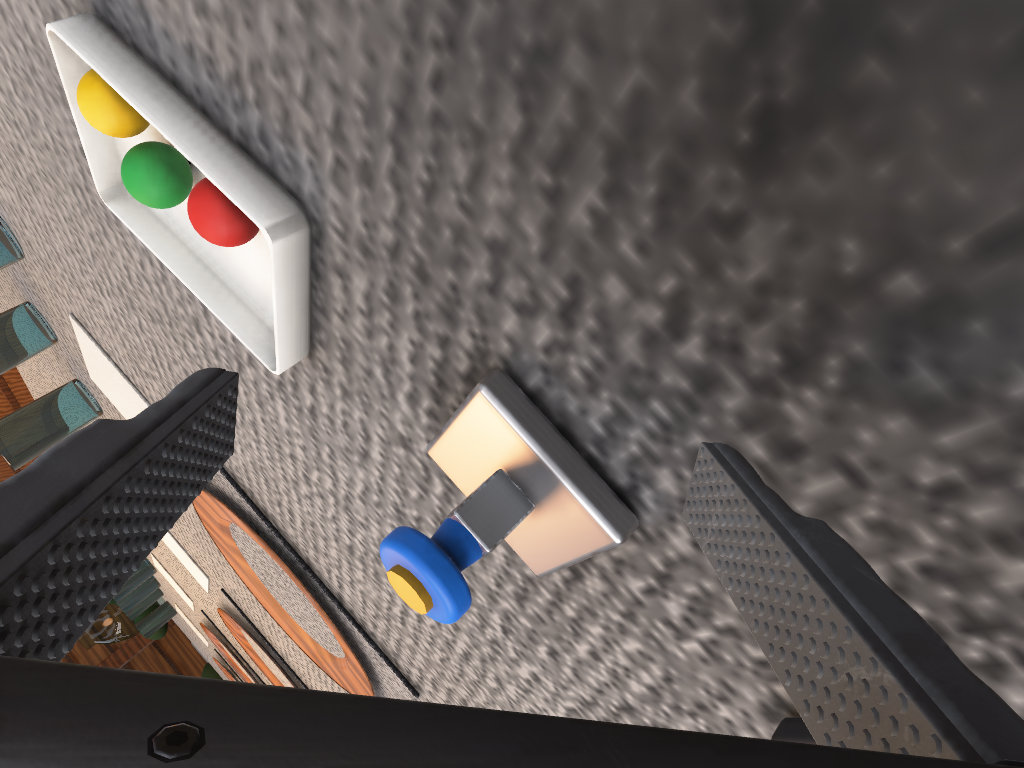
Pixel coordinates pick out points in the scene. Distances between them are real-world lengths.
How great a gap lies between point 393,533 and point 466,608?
0.043 meters

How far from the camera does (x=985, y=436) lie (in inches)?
7.26

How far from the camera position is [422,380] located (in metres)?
0.375

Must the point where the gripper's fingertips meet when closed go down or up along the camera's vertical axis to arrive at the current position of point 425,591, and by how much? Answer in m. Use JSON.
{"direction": "down", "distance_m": 0.066}

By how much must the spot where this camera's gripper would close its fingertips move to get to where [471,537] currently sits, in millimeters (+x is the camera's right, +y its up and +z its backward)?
(-6, -48, -105)

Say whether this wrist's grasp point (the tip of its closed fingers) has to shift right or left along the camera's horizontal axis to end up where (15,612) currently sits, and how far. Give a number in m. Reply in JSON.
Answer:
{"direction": "left", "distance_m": 0.058}

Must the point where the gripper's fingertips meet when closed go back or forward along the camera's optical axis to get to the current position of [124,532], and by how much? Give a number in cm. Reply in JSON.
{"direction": "back", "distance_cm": 7.1}

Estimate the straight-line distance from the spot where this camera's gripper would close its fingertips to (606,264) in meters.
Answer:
0.078

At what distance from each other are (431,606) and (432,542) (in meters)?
0.029

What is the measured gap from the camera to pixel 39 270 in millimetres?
895

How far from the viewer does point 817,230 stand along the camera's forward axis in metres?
0.183

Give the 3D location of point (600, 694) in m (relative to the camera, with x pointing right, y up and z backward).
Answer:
(0.055, -0.192, -0.453)

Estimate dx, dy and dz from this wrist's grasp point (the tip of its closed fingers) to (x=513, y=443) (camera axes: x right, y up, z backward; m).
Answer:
(0.012, -0.007, -0.103)

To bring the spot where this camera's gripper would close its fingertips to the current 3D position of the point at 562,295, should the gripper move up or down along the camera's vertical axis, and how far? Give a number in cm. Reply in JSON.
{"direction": "up", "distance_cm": 4.9}

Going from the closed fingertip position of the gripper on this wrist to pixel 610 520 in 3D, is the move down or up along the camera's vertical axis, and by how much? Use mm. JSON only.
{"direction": "down", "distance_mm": 38}

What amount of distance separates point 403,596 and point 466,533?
0.037 meters

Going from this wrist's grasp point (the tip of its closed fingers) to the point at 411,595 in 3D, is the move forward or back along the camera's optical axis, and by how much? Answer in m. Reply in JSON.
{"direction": "forward", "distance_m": 0.094}

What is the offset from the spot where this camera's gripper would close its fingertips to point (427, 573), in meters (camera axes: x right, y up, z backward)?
(-0.022, -0.057, -0.082)

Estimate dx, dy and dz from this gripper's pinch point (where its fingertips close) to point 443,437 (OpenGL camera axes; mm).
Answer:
(-21, -8, -146)

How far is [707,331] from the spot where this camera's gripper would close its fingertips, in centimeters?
8.2
